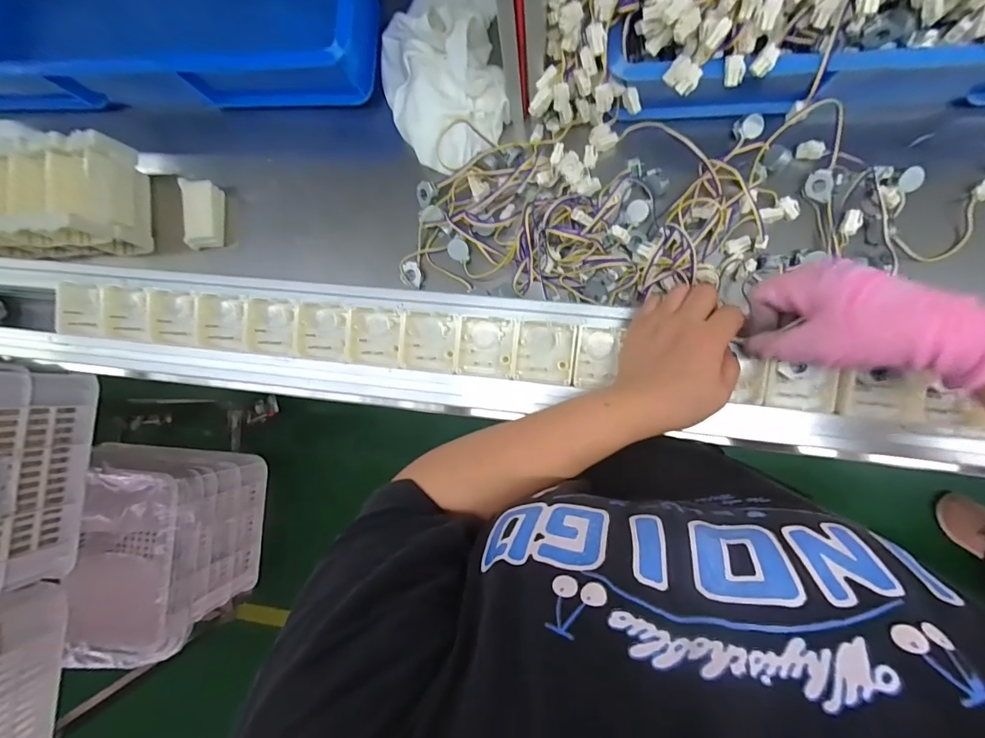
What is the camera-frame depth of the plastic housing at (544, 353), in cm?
39.5
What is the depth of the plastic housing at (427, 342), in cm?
40.9
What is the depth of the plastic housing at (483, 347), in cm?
40.0
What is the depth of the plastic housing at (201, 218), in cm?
57.5
